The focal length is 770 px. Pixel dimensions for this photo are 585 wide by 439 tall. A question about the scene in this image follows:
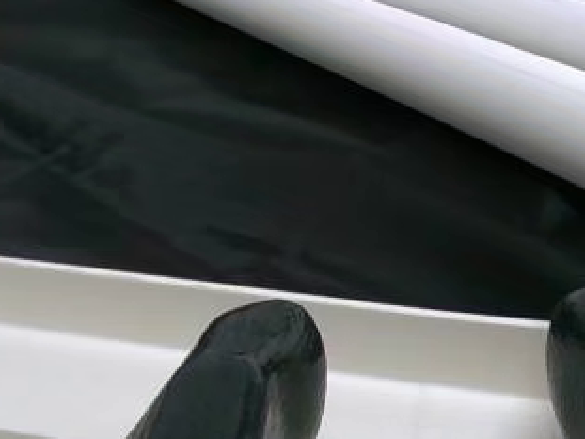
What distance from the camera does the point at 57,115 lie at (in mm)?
420

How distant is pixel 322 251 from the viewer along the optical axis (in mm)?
325

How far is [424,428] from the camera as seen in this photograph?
0.735 feet

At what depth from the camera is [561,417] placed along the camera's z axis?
0.097 m

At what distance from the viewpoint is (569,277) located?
0.973ft

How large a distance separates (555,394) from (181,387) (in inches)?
2.09

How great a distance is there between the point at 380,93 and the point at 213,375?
0.348 m

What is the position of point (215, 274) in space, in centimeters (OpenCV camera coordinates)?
(-3.1, 2.3, 31.6)

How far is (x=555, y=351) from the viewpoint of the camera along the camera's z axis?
97mm

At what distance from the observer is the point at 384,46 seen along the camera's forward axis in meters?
0.386

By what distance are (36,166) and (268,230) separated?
128 mm

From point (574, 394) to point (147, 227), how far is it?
10.81 inches

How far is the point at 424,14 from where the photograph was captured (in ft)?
1.306

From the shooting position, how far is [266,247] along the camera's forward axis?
1.078 feet

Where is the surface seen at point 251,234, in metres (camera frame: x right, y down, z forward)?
(-0.017, 0.007, 0.336)

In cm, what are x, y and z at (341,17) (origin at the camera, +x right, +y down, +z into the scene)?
(2.6, -10.4, 40.5)

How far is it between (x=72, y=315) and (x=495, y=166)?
0.202m
